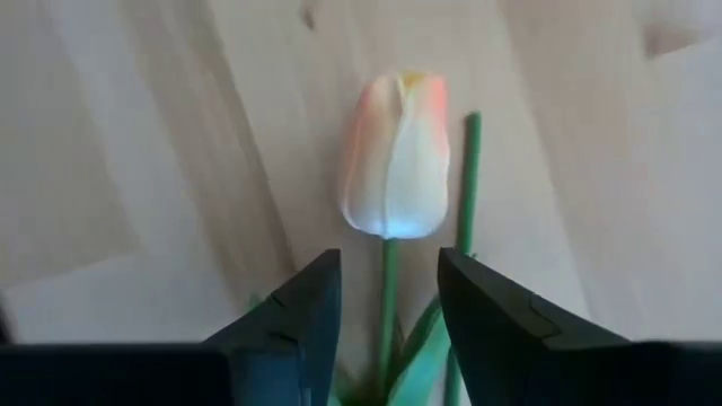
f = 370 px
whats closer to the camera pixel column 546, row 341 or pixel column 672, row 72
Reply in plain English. Looking at pixel column 546, row 341 and pixel column 672, row 72, the camera sits closer to pixel column 546, row 341.
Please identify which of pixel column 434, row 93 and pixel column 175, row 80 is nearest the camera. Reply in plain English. In the depth comparison of pixel column 434, row 93 and pixel column 175, row 80, the closer one is pixel column 434, row 93.
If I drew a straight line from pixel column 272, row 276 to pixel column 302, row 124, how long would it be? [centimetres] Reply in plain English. distance from pixel column 272, row 276 to pixel column 302, row 124 is roughly 6.3 cm
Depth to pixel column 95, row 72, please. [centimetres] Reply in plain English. From the lens, pixel column 95, row 72 is about 14.2 cm away.
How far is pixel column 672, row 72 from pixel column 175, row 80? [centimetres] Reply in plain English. The Euclidean distance from pixel column 672, row 72 to pixel column 175, row 80 measures 20.4 cm.
